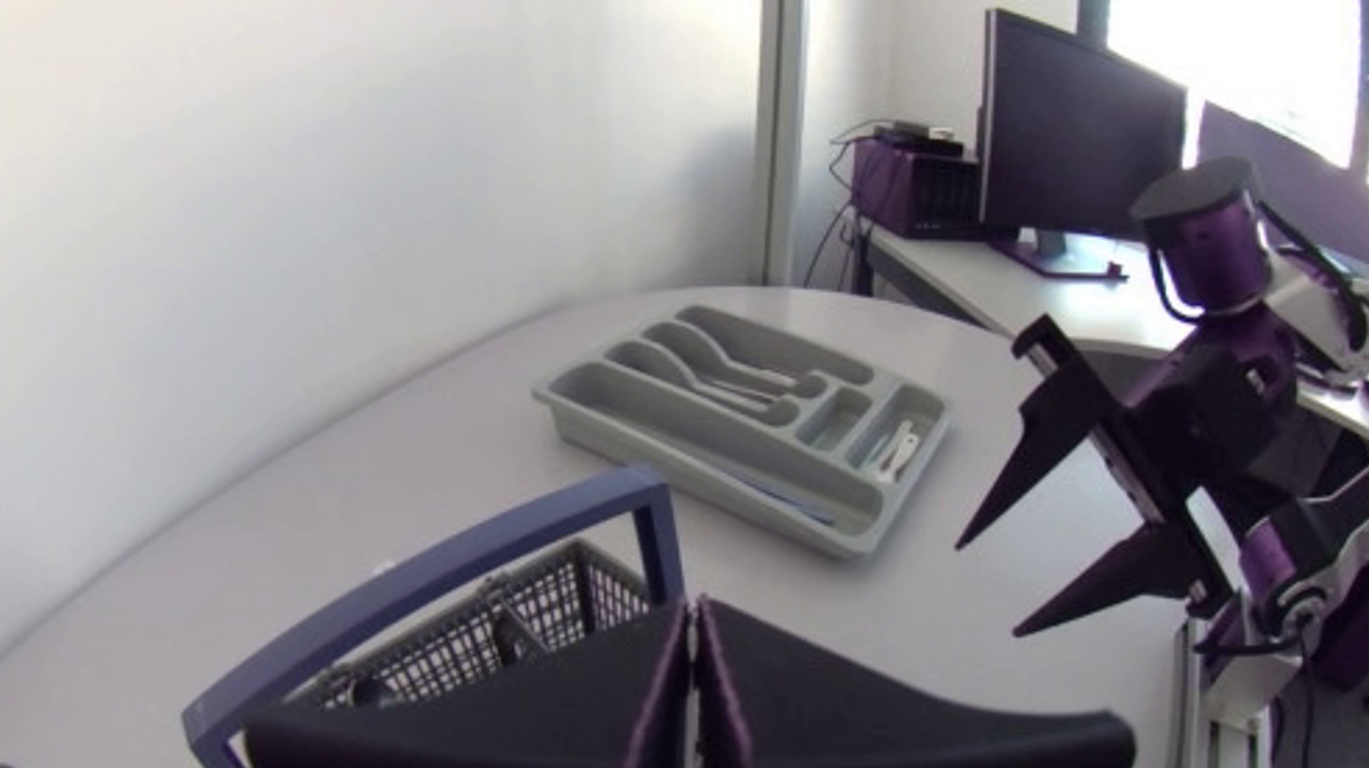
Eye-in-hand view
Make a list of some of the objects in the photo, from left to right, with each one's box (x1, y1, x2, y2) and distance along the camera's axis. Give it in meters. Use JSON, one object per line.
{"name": "gray cutlery tray", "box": [534, 306, 949, 559], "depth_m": 0.611}
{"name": "black computer monitor", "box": [977, 11, 1185, 278], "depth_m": 1.014}

